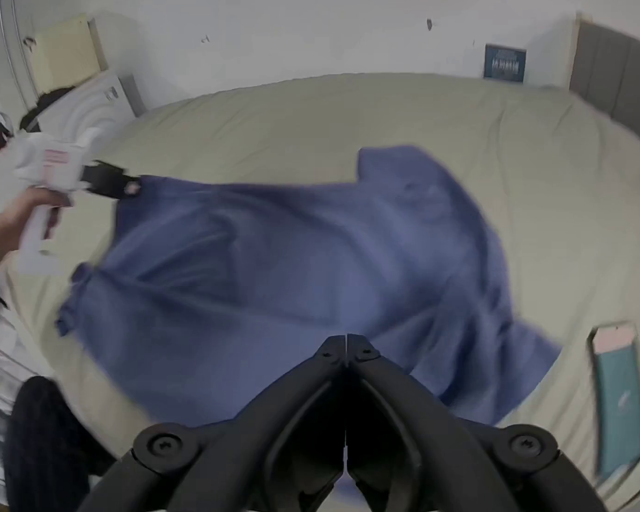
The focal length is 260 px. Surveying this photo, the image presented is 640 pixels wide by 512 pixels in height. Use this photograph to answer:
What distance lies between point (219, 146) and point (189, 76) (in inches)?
36.26

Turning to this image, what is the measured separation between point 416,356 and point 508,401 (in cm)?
9.4

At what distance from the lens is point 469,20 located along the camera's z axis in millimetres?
569

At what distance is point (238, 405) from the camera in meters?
0.21

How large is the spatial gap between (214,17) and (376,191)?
1.18 meters

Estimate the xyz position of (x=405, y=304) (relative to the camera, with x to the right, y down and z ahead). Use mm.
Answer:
(82, 49, 247)

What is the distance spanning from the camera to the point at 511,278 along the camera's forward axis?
0.776 feet

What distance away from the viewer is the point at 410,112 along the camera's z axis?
0.50 metres

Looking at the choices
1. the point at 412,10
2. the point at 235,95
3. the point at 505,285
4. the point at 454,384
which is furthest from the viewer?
the point at 235,95

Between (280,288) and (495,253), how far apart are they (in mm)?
239

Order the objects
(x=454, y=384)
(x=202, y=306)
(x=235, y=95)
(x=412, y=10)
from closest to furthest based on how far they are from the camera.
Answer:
(x=454, y=384) → (x=202, y=306) → (x=412, y=10) → (x=235, y=95)

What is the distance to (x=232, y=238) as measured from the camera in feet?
1.12

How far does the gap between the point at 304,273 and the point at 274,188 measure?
0.16 meters

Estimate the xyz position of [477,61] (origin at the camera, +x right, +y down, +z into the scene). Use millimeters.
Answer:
(587, -728, 682)

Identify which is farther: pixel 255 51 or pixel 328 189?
pixel 255 51

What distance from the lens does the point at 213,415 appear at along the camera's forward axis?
0.21 metres

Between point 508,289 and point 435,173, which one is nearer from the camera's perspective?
point 508,289

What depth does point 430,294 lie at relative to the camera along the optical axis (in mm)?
246

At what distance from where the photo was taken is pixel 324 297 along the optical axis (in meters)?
0.27

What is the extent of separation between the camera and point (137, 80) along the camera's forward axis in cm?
109.2

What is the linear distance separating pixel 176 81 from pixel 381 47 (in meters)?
1.07

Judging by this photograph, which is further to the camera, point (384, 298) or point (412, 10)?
point (412, 10)

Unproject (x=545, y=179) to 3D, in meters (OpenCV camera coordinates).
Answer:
(0.356, -0.113, 0.299)
